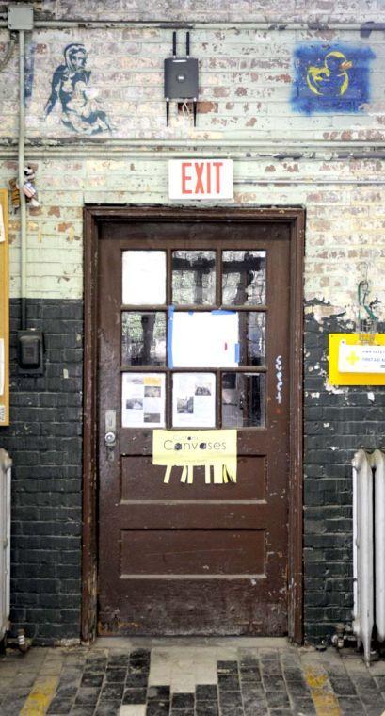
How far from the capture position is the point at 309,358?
433 cm

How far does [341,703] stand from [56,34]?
406 centimetres

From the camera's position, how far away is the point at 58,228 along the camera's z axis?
4301 millimetres

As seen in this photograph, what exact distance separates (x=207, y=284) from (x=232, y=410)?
2.62 ft

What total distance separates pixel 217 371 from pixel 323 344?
0.66 metres

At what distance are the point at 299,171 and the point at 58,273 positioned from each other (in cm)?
157

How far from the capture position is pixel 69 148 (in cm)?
429

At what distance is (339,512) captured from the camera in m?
4.36

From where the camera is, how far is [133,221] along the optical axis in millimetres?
4387

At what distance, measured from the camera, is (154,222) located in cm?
440

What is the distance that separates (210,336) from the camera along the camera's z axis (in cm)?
445

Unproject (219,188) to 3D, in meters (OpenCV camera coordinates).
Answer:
(0.16, -1.01, 4.27)

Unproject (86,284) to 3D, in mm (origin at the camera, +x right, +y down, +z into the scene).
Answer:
(-640, -445, 4320)

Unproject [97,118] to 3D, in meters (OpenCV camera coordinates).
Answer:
(-0.57, -1.43, 4.30)

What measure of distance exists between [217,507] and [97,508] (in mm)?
747

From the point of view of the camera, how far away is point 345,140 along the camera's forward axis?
4309 mm

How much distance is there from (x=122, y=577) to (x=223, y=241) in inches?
85.5

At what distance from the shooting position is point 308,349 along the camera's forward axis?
4.32 metres
